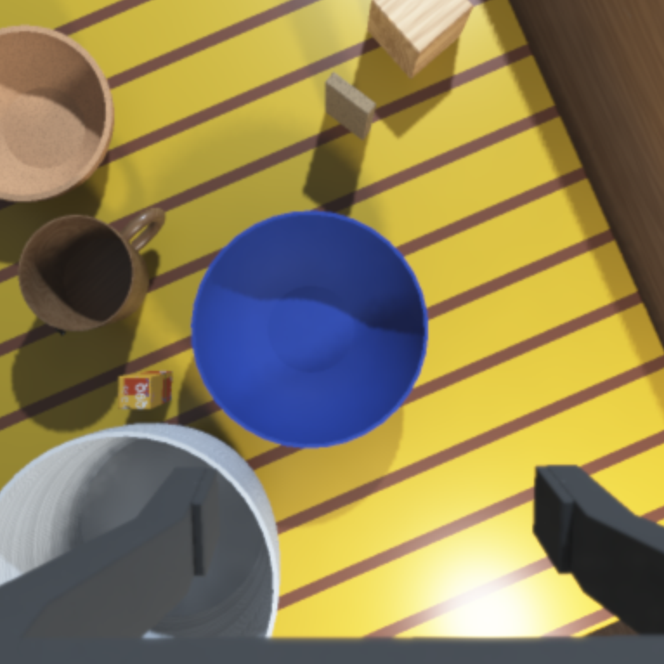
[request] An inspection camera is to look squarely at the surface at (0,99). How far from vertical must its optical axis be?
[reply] 33°
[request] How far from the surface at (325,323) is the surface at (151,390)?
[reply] 0.152 meters
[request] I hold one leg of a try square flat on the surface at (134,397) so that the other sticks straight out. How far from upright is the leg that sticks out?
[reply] 0°
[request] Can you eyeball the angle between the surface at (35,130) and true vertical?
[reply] 90°
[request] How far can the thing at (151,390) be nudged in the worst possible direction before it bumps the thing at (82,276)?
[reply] 0.040 meters
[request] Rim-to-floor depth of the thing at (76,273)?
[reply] 0.069 meters
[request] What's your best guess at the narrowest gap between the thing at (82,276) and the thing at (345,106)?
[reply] 0.156 meters
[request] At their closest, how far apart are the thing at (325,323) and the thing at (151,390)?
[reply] 0.032 meters
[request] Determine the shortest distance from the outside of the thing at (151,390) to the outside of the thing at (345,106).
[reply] 0.251 meters
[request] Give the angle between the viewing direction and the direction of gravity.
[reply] 1°
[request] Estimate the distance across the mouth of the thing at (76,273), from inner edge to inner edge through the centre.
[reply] 0.083 meters
